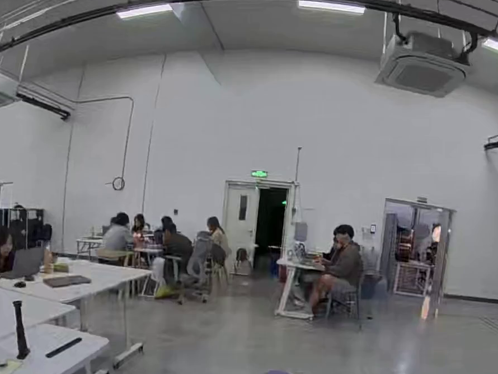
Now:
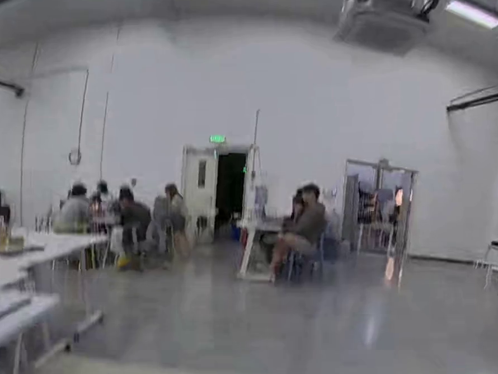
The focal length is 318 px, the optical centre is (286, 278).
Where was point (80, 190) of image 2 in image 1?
[123, 218]
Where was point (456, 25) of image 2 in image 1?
[493, 62]
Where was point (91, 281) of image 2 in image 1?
[132, 310]
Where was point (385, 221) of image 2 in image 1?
[422, 260]
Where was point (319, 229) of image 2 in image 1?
[357, 271]
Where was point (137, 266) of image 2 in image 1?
[177, 298]
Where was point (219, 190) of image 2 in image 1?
[259, 224]
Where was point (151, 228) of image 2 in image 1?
[192, 262]
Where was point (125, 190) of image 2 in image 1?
[167, 220]
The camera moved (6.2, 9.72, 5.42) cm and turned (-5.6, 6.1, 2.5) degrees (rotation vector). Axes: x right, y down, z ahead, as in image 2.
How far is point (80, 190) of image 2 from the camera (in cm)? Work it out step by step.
Match in image 1: (123, 218)
Lens distortion: too large to triangulate
Depth ≈ 397.9 cm
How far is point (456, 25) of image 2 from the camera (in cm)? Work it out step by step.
Match in image 1: (493, 62)
Lens distortion: too large to triangulate
Depth ≈ 465.6 cm
